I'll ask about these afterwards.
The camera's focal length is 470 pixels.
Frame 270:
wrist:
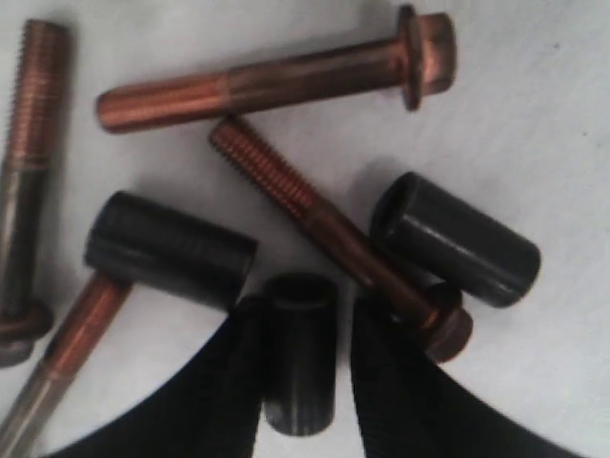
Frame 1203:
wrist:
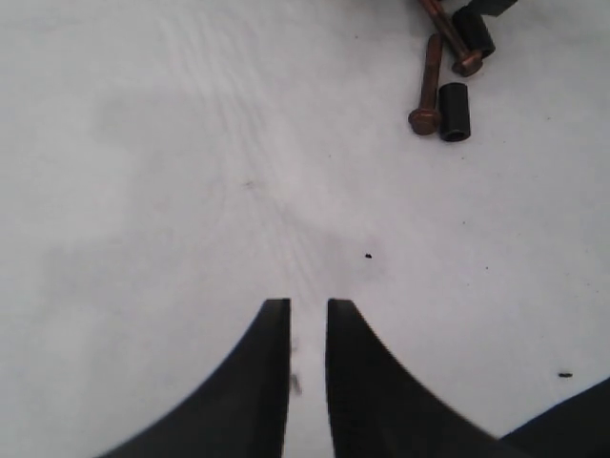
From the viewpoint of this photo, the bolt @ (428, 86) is 316 millimetres away.
